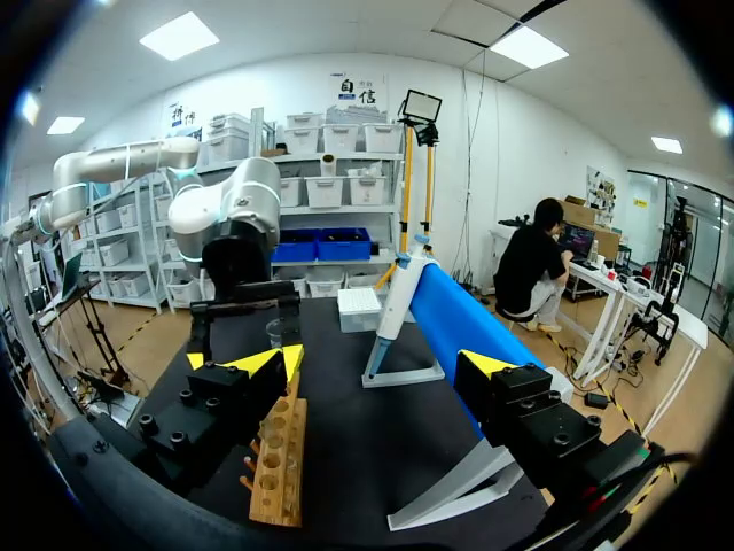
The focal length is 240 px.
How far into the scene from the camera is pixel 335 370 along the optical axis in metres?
0.47

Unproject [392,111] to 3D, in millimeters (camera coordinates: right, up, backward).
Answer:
(209, 1552, -2048)

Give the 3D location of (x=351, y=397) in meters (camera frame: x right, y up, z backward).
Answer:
(-0.037, -0.239, -0.400)

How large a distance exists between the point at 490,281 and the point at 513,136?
1864mm

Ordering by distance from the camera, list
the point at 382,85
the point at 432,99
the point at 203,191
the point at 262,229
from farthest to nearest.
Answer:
the point at 382,85
the point at 432,99
the point at 203,191
the point at 262,229

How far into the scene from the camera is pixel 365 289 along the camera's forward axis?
2.279 feet

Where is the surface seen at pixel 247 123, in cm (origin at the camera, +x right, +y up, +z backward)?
(-109.5, 127.0, -164.5)

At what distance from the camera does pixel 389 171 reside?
7.053 ft

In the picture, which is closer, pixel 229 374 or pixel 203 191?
pixel 229 374

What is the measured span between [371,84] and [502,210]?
2.04m

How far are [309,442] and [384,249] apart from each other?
1859 mm

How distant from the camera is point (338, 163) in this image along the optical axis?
1959 mm

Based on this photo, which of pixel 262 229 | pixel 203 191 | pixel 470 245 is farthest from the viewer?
pixel 470 245

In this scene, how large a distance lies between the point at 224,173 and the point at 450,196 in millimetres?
2350

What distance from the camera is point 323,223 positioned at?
7.758 ft

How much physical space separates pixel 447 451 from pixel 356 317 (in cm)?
38.7

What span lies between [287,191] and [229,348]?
1.50 metres

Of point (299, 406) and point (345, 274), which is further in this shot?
point (345, 274)

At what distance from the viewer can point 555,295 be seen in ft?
4.38

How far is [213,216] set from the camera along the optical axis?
0.33 metres

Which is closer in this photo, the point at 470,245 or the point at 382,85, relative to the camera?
the point at 382,85

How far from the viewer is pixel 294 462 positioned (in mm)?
245

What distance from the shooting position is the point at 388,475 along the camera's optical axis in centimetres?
24.7
